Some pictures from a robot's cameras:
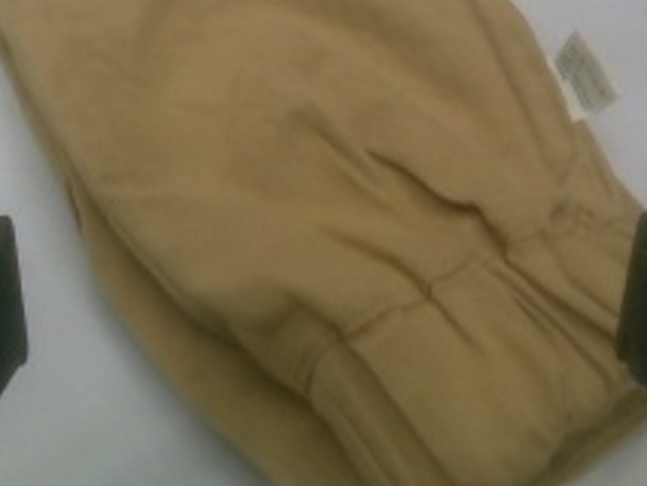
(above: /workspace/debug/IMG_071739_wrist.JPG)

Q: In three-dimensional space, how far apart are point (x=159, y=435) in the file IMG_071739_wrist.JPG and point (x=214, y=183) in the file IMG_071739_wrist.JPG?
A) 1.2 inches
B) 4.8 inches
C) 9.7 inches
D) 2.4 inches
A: D) 2.4 inches
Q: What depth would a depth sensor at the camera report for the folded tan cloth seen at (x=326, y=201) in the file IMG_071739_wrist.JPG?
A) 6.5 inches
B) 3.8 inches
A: A) 6.5 inches
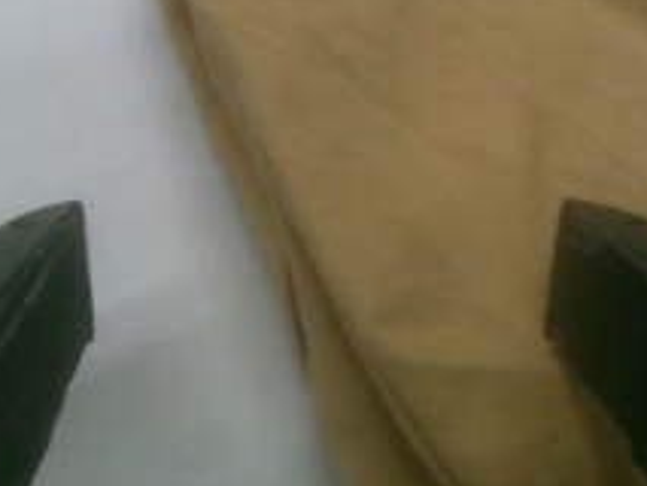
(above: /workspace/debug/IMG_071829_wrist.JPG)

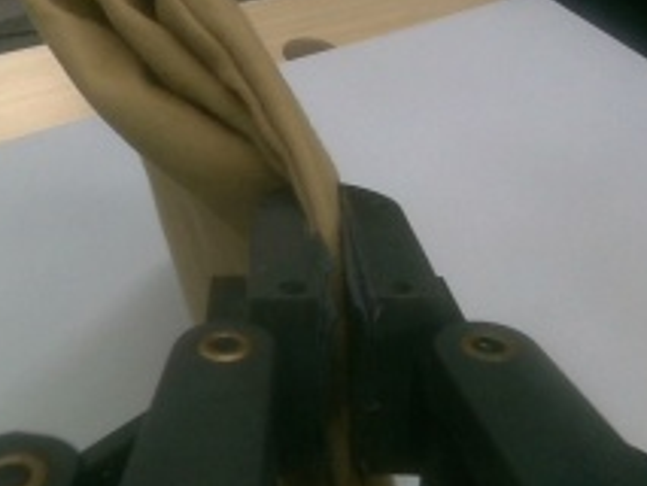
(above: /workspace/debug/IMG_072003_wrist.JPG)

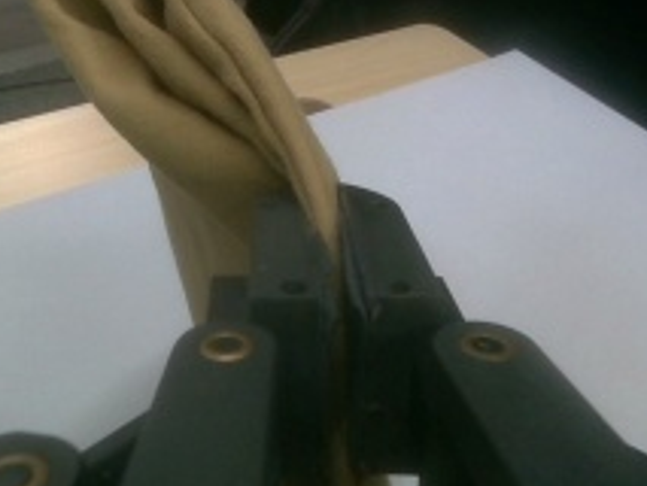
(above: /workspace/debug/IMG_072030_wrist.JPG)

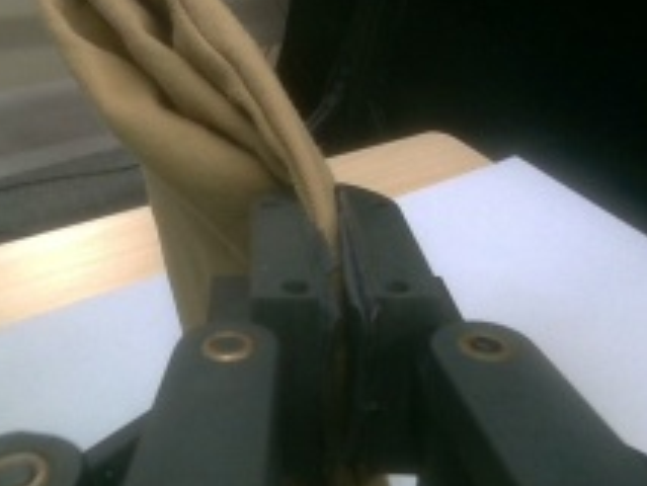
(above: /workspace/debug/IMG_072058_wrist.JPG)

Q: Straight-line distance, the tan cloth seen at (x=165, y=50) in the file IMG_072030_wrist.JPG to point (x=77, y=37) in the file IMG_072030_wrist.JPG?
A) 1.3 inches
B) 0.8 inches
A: B) 0.8 inches
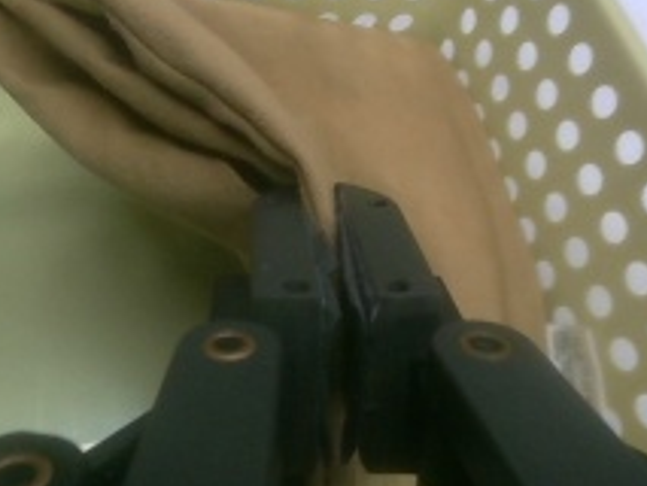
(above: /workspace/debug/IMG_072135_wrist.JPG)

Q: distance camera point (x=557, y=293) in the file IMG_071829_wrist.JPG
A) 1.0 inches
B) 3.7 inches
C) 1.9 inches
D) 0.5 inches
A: B) 3.7 inches
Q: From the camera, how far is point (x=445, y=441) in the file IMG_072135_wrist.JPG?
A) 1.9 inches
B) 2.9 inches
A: B) 2.9 inches
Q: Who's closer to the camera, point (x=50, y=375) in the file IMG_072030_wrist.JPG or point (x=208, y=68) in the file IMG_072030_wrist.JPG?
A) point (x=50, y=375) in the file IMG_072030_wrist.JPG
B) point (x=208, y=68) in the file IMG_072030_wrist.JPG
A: B) point (x=208, y=68) in the file IMG_072030_wrist.JPG
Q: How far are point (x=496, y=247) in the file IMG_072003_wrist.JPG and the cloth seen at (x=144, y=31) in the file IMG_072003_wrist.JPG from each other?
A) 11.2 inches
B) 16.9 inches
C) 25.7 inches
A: A) 11.2 inches
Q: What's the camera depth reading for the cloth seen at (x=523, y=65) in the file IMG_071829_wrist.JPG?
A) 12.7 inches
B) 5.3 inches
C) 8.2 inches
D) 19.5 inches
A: B) 5.3 inches
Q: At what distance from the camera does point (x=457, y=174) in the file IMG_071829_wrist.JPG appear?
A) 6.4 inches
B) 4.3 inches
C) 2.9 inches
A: B) 4.3 inches
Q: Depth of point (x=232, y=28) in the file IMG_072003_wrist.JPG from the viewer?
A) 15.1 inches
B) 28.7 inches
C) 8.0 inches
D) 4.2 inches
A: D) 4.2 inches
